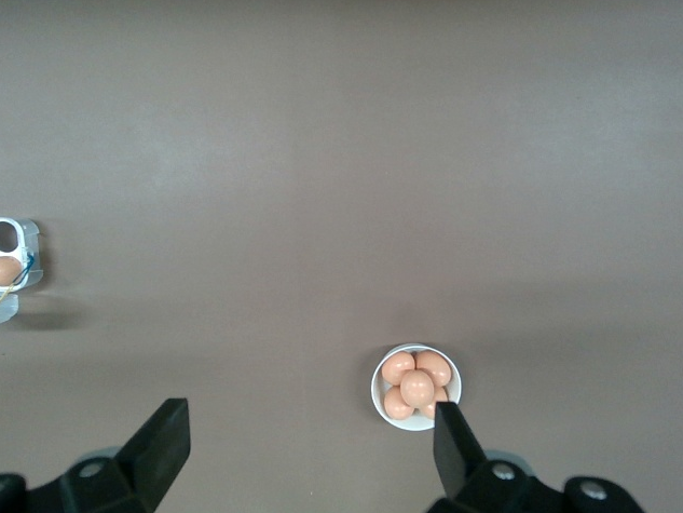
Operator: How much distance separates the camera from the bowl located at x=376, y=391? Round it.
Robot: 56 cm
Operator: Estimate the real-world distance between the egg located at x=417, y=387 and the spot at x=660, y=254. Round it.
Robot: 38 cm
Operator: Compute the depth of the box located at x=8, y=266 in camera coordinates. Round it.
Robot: 55 cm
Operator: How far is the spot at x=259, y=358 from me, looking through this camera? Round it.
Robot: 60 cm
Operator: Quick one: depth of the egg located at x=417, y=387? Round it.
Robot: 51 cm
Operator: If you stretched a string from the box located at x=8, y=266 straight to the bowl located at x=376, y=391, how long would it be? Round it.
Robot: 51 cm
